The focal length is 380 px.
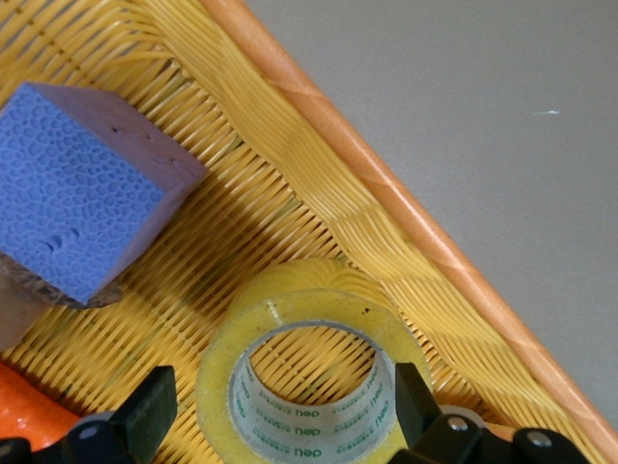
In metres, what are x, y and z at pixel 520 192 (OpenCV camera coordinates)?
(0.118, -0.023, 0.209)

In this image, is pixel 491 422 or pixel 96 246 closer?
pixel 96 246

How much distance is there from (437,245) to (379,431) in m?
0.11

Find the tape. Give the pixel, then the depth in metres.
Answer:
(309, 378), 0.224 metres

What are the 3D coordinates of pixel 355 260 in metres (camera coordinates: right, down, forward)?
(0.024, 0.014, 0.198)

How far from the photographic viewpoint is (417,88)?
0.20 meters

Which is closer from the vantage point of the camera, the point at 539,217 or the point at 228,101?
the point at 228,101

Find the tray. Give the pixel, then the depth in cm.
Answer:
[319, 154], 14.3 cm

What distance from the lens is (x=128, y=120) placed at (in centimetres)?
16.5

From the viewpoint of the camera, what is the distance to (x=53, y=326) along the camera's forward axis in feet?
0.70

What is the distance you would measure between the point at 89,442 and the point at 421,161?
185mm

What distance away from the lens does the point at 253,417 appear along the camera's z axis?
19.4 centimetres

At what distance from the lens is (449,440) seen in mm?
98

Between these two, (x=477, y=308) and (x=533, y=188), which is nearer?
(x=477, y=308)

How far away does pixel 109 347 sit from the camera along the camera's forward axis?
0.722ft

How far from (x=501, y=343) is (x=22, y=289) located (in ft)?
0.72

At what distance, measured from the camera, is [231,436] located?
177 mm

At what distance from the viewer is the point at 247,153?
0.636 feet
